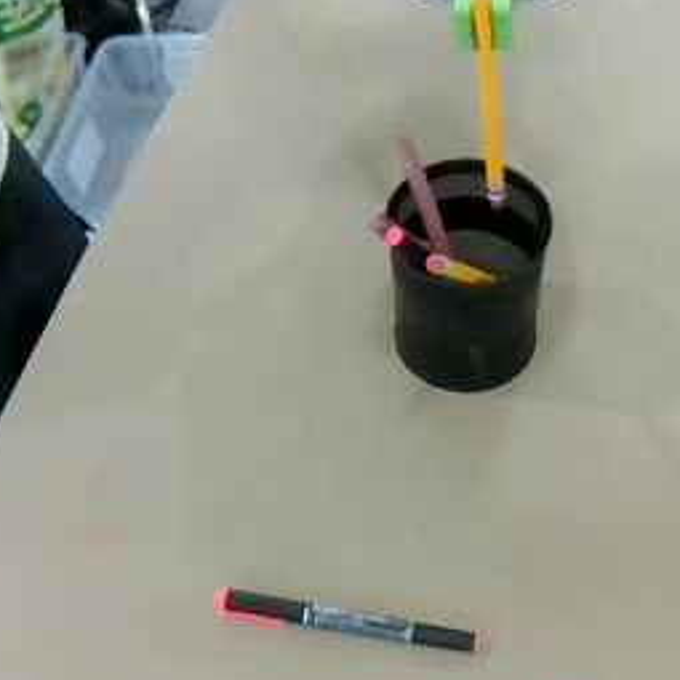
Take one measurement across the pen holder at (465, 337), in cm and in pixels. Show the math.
Physical size: about 12.3 cm
Edges: (450, 387), (481, 163)
Size in pixels = sqrt((481 - 450)^2 + (387 - 163)^2) = 226 px
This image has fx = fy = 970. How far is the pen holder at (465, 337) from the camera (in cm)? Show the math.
Depth = focal length * physical size / size in pixels = 970 * 12.3 / 226 = 52.8 cm
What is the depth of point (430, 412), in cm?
52.9
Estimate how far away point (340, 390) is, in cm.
54.4
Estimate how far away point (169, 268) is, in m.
0.604
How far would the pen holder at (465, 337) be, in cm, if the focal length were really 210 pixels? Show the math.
Depth = focal length * physical size / size in pixels = 210 * 12.3 / 226 = 11.4 cm
